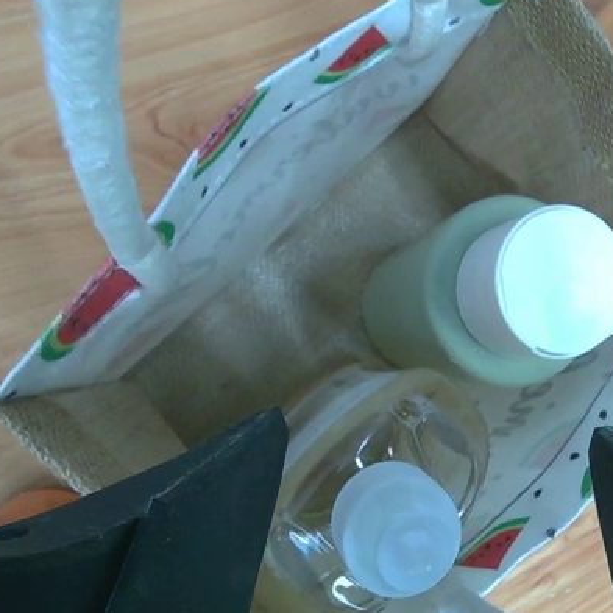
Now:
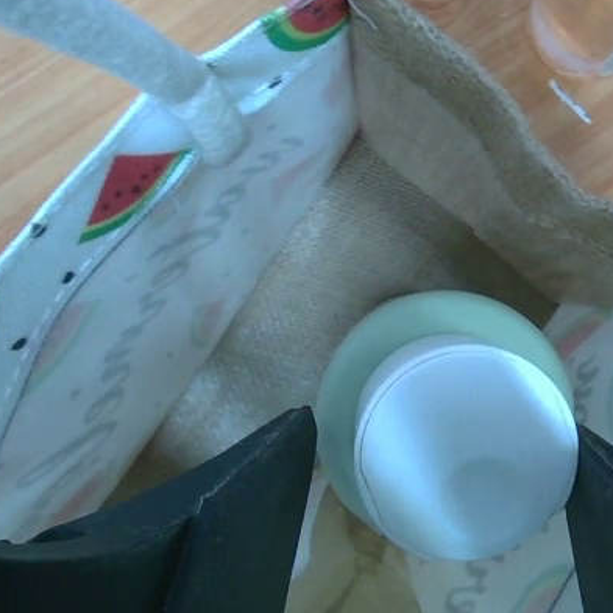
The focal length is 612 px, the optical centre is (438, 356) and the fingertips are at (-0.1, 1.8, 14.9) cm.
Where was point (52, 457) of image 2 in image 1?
[191, 262]
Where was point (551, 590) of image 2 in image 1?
[561, 437]
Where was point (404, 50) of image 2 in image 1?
[552, 22]
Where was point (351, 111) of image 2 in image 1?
[443, 79]
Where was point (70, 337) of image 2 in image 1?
[250, 162]
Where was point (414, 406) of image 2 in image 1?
[541, 236]
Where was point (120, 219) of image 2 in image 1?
[337, 77]
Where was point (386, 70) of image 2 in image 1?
[512, 41]
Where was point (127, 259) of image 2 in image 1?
[309, 116]
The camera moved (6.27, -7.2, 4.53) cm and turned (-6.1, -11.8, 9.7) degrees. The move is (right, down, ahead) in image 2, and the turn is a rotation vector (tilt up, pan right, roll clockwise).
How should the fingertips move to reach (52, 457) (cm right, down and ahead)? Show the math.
Match in image 1: (191, 262)
Lens distortion: small
Without the rotation = (191, 262) rotated by (6.1, 11.8, -9.7) degrees = (308, 233)
Parallax in x = 308 - 52 = 256 px
Pixels from centre = 308 - 438 = -130 px
Depth = (focal length × move right - pixels from centre × move ahead) / parallax = (612 × 6.27 - (-130) × 4.53) / 256 = (3837.24 - (-588.9)) / 256 = 4426.14 / 256 = 17.3 cm
Right of the camera ≈ -11.1 cm
Down from the camera ≈ 2.9 cm
Offset = (right, down, depth) - fingertips = (-11.1, 2.9, 17.3) - (-0.1, 1.8, 14.9) = (-11.0, 1.1, 2.4) cm
Between the fingers? no
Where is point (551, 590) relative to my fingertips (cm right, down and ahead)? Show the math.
Match in image 1: (561, 437)
Lens distortion: small
Without the rotation = (561, 437) rotated by (6.1, 11.8, -9.7) degrees = (705, 340)
Parallax in y = 340 - 590 = -250 px
Pixels from centre = 340 - 356 = -16 px
Depth = (focal length × move down - pixels from centre × move ahead) / parallax = (612 × (-7.2) - (-16) × 4.53) / (-250) = (-4406.4 - (-72.48)) / (-250) = -4333.92 / (-250) = 17.3 cm
Right of the camera = (x - centre x) × depth / focal length = (551 - 438) × 17.3 / 612 = 3.2 cm
Down from the camera = (y - centre y) × depth / focal length = (590 - 356) × 17.3 / 612 = 6.6 cm
Offset = (right, down, depth) - fingertips = (3.2, 6.6, 17.3) - (-0.1, 1.8, 14.9) = (3.3, 4.8, 2.4) cm
Between the fingers? no
